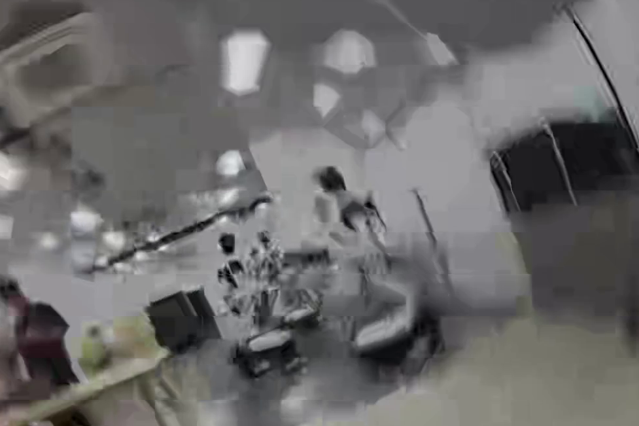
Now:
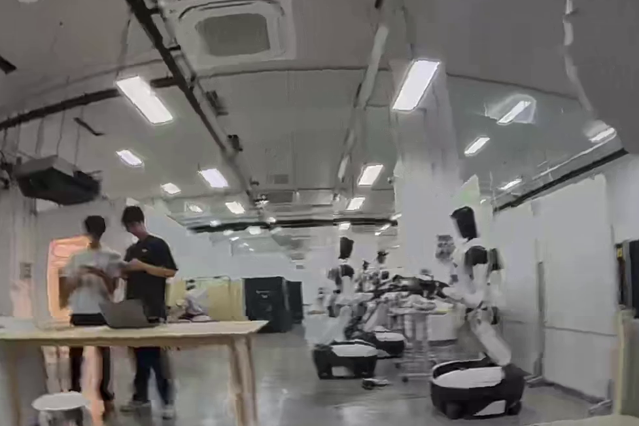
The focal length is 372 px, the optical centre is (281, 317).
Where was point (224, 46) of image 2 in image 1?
[47, 89]
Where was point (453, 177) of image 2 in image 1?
[306, 141]
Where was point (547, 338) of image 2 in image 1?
[447, 262]
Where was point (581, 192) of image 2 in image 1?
[437, 111]
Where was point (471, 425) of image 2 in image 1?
[403, 377]
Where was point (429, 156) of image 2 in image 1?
[276, 127]
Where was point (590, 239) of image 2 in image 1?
[459, 155]
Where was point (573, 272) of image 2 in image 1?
[451, 194]
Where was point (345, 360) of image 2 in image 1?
[265, 353]
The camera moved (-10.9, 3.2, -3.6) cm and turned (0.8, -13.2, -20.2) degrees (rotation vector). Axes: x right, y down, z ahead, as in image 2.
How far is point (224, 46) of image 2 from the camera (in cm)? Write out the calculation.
Same point in image 1: (47, 89)
Lens distortion: too large to triangulate
Depth ≈ 283.3 cm
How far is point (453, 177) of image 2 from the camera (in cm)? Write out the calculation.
Same point in image 1: (306, 141)
Lens distortion: too large to triangulate
Depth ≈ 557.0 cm
